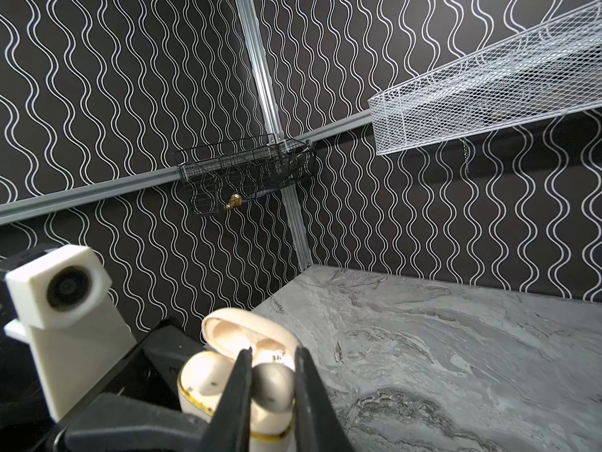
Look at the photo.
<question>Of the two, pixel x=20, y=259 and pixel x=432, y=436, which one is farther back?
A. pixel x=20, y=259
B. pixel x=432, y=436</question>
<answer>B</answer>
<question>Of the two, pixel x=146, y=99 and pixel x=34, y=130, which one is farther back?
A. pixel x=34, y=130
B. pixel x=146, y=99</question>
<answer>B</answer>
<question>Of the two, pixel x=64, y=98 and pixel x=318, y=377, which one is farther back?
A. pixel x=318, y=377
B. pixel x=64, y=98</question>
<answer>B</answer>
